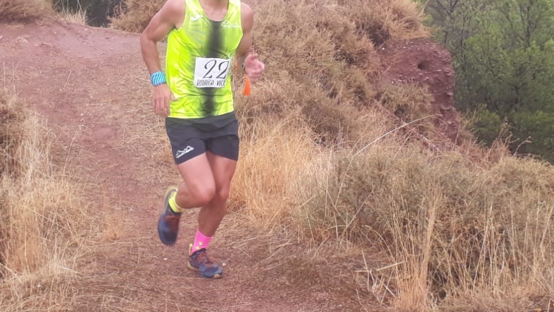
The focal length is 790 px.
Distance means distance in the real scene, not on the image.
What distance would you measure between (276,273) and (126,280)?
34.0 inches

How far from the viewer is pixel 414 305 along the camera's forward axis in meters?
4.02

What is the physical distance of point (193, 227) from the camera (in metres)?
5.43

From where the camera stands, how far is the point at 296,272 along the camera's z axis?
14.9 ft

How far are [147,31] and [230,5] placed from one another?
0.46 meters

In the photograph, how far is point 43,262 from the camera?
14.0ft

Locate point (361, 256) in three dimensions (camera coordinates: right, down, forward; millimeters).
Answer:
(488, 576, 4707)

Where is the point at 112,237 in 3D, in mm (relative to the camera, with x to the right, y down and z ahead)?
(-1025, 504, 4925)

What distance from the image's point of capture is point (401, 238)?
450 cm

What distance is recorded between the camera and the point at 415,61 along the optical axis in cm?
1169

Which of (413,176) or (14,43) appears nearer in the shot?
(413,176)

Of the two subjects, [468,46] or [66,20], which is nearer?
[66,20]

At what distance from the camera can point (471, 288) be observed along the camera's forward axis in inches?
161

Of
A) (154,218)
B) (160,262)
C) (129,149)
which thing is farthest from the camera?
(129,149)

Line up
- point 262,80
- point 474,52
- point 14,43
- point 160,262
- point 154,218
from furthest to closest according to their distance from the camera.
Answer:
point 474,52 → point 14,43 → point 262,80 → point 154,218 → point 160,262

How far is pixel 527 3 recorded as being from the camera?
65.1 ft

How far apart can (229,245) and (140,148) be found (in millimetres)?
2295

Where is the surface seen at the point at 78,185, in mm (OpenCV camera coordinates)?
(-1499, 222, 5916)

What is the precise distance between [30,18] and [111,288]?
783cm

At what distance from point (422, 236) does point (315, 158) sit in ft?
5.38

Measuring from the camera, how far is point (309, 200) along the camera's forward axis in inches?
201

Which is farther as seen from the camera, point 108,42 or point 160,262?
point 108,42

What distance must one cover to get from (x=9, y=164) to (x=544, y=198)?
3928 mm
